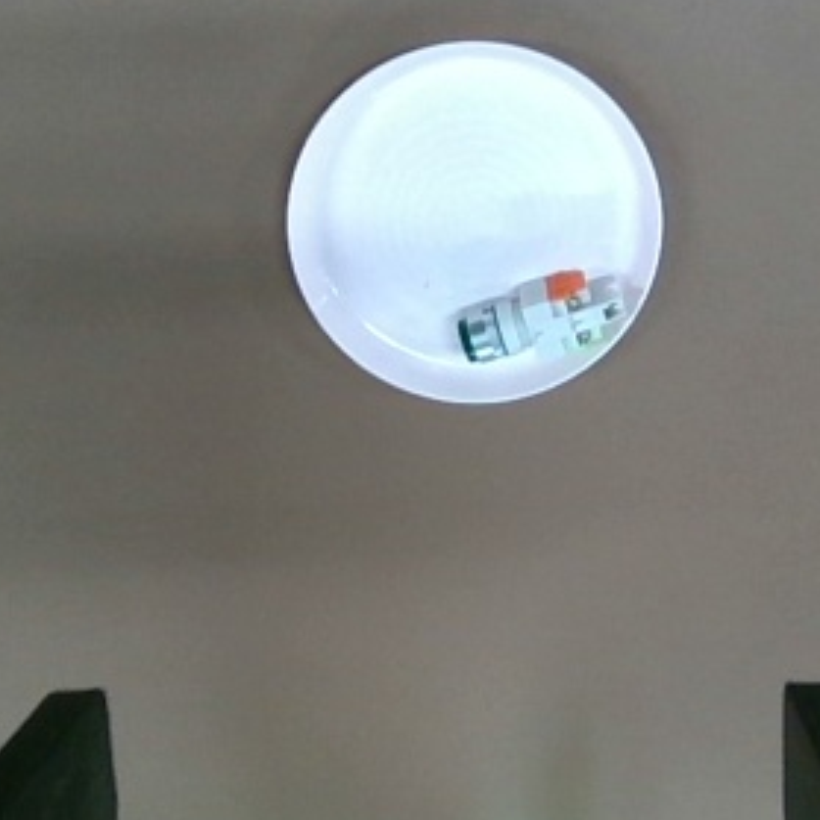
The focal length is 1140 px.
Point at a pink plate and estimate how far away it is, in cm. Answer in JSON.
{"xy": [430, 218], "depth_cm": 57.4}
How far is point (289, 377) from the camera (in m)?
0.603
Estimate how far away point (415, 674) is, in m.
0.667
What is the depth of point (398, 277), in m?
0.583
